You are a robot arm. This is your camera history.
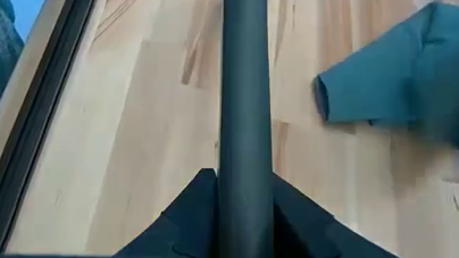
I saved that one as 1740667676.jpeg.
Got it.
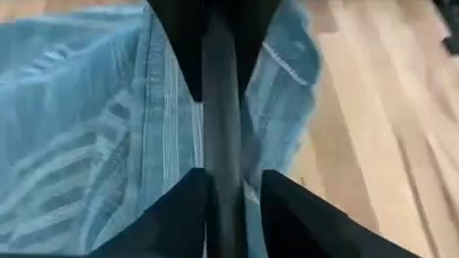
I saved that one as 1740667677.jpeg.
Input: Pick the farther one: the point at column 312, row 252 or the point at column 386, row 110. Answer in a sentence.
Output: The point at column 386, row 110 is more distant.
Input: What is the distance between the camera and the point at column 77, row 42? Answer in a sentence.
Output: The depth is 37.9 cm.
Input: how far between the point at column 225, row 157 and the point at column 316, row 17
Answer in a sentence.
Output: It's about 44.6 cm.
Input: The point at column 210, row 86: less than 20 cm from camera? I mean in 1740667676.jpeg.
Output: no
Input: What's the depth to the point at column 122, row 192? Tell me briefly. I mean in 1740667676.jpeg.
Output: Roughly 28.9 cm.
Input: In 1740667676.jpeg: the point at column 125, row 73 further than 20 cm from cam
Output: yes
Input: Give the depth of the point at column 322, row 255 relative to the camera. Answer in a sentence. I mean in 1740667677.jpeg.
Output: I'd estimate 6.3 cm.
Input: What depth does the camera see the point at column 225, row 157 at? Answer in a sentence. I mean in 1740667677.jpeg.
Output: Its depth is about 10.2 cm.
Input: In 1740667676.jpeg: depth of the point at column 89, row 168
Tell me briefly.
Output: Approximately 28.9 cm.
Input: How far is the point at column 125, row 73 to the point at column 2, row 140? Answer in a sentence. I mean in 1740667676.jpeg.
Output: They're about 11.6 cm apart.
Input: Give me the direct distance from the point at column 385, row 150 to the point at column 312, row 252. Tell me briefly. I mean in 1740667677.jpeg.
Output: 37.0 cm
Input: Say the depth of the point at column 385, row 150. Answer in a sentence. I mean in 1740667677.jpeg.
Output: That's 40.6 cm.
